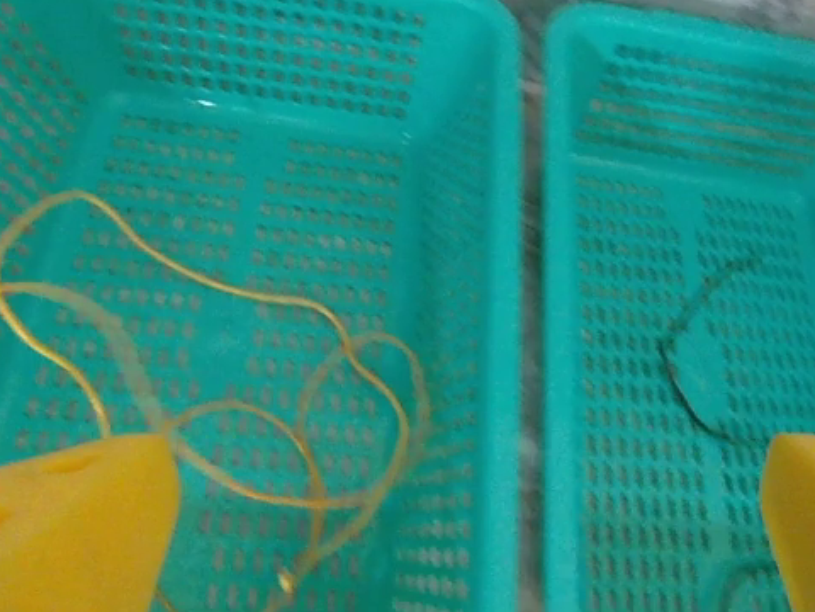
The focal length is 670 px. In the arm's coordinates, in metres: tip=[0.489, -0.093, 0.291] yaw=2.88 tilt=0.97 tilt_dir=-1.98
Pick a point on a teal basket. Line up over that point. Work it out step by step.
Teal basket: at (297, 114)
Going straight down, the gripper lands at: (352, 558)
Error right in the picture ≈ -0.055 m
Error up in the picture ≈ 0.243 m
Picture right, in the arm's axes = (cos(yaw), sin(yaw)) = (cos(2.88), sin(2.88)) = (-0.966, 0.259)
Picture up, in the arm's axes = (-sin(yaw), cos(yaw)) = (-0.259, -0.966)
Move = error right * picture right + error up * picture up = -0.055 * (-0.966, 0.259) + 0.243 * (-0.259, -0.966) = (-0.010, -0.249) m
Goal = tip + move = (0.489, -0.093) + (-0.010, -0.249) = (0.479, -0.342) m
Length of the move = sqrt((-0.010)^2 + (-0.249)^2) = 0.249 m
Lined up before moving (within 0.02 m)? 0.249 >= 0.02, so no
